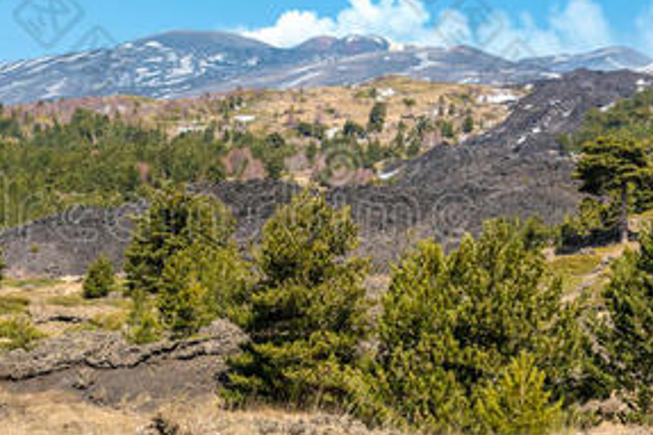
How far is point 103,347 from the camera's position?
3689cm

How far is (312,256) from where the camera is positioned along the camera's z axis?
26.0 meters

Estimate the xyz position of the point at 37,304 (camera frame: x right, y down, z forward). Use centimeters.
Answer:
(-2513, 757, 6389)

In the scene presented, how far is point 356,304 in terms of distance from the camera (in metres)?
26.6

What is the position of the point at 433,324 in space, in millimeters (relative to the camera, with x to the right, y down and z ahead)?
(2815, 2902, 21380)

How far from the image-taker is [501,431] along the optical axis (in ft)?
64.0

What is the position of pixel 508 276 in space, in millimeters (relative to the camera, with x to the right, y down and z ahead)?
(4849, 1602, 21633)

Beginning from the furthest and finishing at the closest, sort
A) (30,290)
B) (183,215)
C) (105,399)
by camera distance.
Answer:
(30,290) > (183,215) > (105,399)

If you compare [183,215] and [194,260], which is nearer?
[194,260]

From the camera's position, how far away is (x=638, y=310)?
21.6 meters

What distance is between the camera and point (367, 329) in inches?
1049

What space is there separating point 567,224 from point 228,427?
64.5 m

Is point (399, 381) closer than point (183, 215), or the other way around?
point (399, 381)

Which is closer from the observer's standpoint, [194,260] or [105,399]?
[105,399]

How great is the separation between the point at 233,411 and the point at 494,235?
10573 millimetres

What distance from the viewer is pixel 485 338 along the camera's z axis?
2131 cm

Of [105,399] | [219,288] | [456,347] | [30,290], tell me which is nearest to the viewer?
[456,347]

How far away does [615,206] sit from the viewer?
7735 cm

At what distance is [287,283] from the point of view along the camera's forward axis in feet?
84.9

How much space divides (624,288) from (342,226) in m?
9.29

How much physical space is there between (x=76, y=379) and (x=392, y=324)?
16.7 m

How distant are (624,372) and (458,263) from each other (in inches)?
208

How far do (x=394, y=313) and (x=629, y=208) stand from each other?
208ft
